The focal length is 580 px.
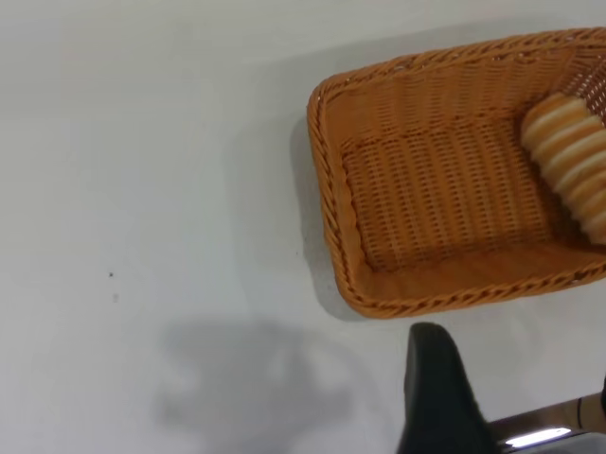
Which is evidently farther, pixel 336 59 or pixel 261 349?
pixel 336 59

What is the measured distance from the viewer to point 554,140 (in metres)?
0.51

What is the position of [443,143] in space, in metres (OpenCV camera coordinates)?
(0.126, -0.085, 0.546)

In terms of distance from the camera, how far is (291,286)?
1.733 ft

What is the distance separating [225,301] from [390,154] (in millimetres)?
203

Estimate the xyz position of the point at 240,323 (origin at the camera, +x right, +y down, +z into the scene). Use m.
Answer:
(-0.062, 0.081, 0.520)

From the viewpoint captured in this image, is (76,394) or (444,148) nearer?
(76,394)

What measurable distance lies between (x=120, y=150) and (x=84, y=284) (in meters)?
0.12

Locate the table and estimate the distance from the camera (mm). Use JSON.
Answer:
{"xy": [143, 189], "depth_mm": 532}

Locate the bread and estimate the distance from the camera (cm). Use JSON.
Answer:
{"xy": [571, 160], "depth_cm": 49.5}

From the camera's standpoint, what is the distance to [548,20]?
1.927 ft

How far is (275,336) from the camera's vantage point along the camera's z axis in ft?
1.71

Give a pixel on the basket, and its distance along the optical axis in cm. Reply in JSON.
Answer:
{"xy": [445, 200], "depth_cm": 53.6}

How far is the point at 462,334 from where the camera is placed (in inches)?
20.98

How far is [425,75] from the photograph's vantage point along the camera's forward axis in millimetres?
486

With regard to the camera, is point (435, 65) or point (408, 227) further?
point (408, 227)

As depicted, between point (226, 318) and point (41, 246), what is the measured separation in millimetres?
175

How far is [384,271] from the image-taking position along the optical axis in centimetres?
52.2

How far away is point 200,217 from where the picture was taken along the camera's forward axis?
532 millimetres

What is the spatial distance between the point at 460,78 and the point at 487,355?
24.8 centimetres
